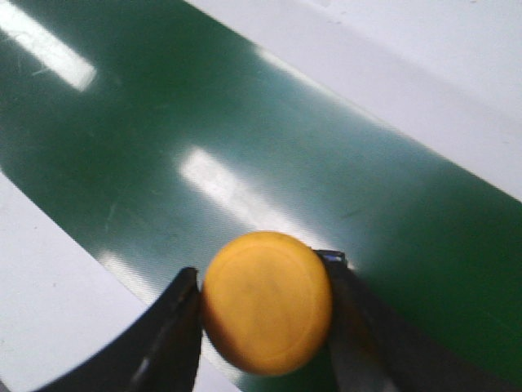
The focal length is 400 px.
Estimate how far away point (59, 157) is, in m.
0.24
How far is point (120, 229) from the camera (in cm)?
22.3
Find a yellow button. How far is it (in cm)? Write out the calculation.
Position in the image: (267, 293)
Edges: (266, 232), (266, 374)
Apparent span = 374 - 232 = 142 px
Actual span ≈ 3.4 cm
Distance from the camera = focal length * actual span / apparent span = 400 * 3.4 / 142 = 9.6 cm
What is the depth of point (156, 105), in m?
0.24
